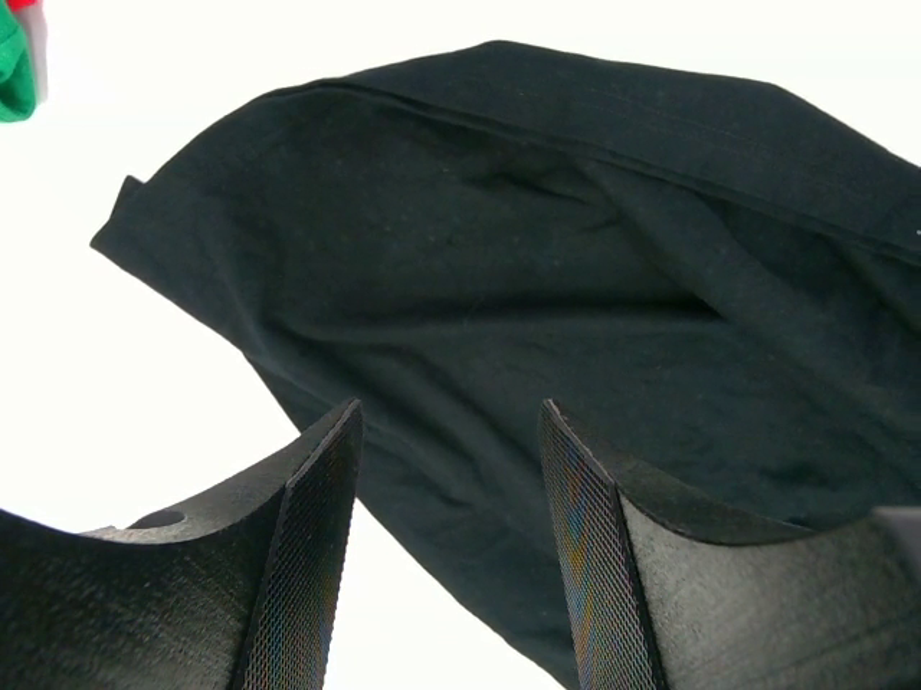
the black cloth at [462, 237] offset from the fingertips along pointing direction (mm): 125
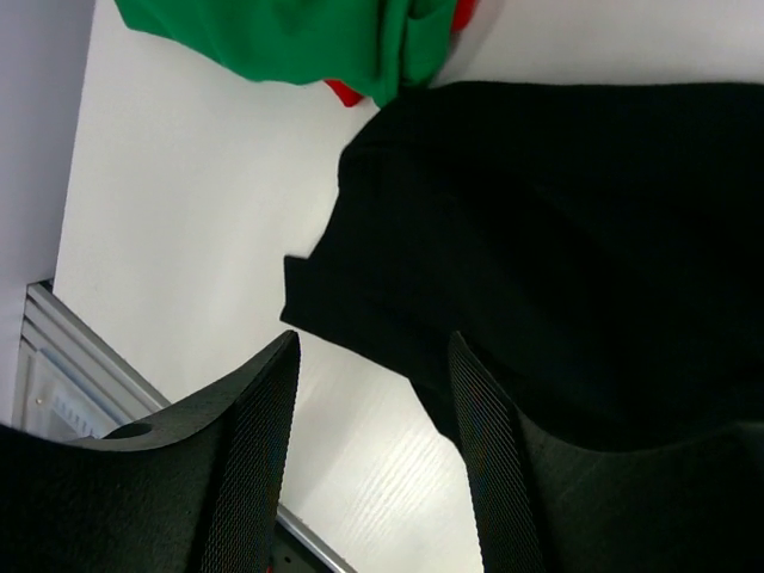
the black cloth at [574, 227] offset from the fingertips along pointing direction (mm): 82
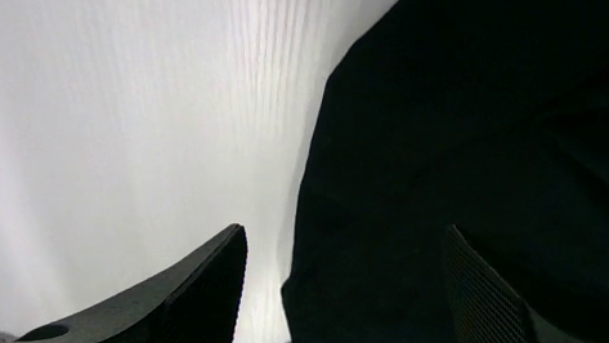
the black cloth at [556, 97] offset from the fingertips along pointing direction (mm): 55
